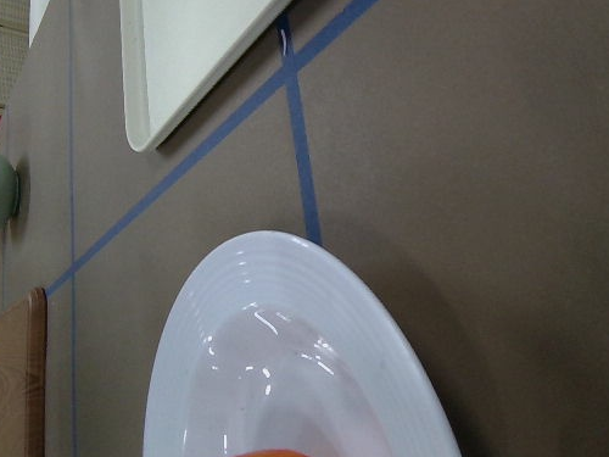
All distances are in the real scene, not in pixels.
Pixel (85, 411) and pixel (411, 391) are 45.6 centimetres apart.
Comparing how far pixel (579, 5) and pixel (85, 411) are from the camera, the farther is pixel (85, 411).
Between pixel (118, 143) and pixel (65, 284), the object deeper in the scene is pixel (65, 284).
The depth of pixel (411, 391) is 15.6 centimetres.
From where the picture was taken, pixel (158, 355) is about 29.6 centimetres away.
The camera depth at pixel (14, 221) is 88.4 centimetres.
